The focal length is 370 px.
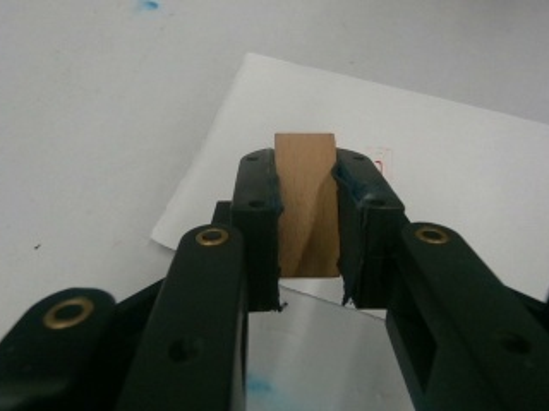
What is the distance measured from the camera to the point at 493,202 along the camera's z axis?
0.481ft

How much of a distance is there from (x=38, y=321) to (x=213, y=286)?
1.09 inches

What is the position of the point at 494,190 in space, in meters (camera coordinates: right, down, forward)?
(0.089, -0.006, 0.148)

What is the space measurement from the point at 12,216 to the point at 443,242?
0.172 meters

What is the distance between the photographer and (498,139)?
0.155 m

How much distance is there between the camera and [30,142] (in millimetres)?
175

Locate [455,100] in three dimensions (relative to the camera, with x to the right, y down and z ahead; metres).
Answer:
(0.080, -0.047, 0.163)

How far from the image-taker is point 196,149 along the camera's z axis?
16.6 cm

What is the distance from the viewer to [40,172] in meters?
0.169

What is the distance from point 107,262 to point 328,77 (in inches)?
4.97

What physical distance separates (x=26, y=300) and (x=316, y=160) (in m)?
0.131

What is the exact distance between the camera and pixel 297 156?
102 mm

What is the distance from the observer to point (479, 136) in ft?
0.513

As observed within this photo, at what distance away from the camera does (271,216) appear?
0.266ft

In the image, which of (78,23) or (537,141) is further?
(78,23)

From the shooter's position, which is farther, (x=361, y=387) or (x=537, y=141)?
(x=537, y=141)

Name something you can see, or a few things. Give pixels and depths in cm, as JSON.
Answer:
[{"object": "wooden stamp", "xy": [307, 201], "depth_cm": 10.1}]

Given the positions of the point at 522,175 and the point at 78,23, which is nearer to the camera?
the point at 522,175
